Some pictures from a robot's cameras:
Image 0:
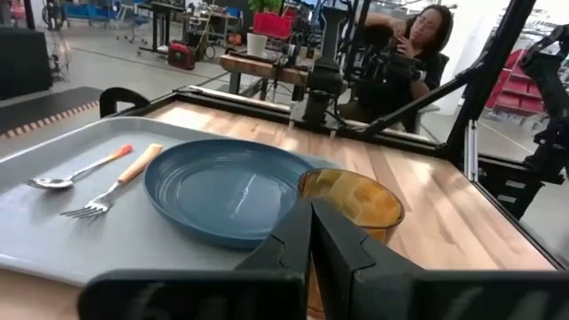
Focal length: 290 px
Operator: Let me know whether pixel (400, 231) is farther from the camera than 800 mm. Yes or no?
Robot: no
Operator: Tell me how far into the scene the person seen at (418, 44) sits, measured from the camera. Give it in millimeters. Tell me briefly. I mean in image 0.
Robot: Roughly 1799 mm from the viewpoint.
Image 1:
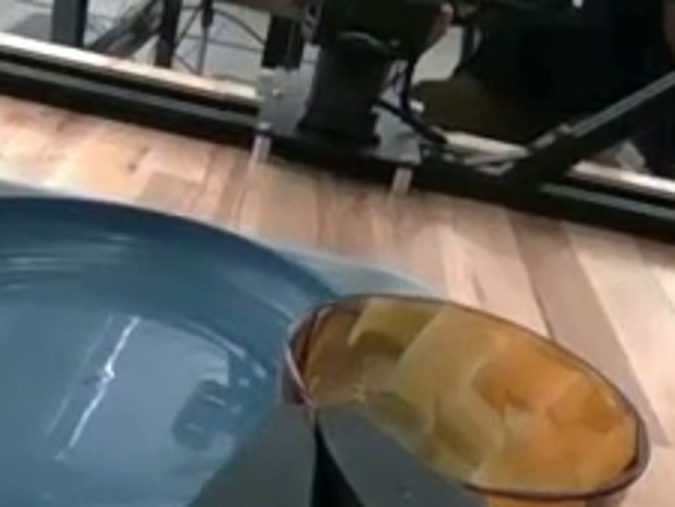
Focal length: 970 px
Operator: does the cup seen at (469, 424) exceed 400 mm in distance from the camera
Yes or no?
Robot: no
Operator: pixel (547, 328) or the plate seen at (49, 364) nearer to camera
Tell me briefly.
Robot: The plate seen at (49, 364) is the nearer one.
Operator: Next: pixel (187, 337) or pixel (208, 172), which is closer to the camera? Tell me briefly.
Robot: Pixel (187, 337) is nearer.
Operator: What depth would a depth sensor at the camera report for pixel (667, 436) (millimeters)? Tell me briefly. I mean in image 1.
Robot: 493 mm or so.
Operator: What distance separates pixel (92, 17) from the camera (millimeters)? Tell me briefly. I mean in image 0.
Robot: I'd say 5211 mm.
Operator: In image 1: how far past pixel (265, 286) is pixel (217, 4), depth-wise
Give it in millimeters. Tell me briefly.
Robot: Around 1321 mm, I think.
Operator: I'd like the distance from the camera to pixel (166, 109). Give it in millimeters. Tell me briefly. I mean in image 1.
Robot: Depth: 769 mm.
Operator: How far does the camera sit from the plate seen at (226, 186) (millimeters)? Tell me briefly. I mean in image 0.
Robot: It's roughly 435 mm from the lens.
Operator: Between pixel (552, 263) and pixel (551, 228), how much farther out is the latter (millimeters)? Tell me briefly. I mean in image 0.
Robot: Around 1909 mm, I think.
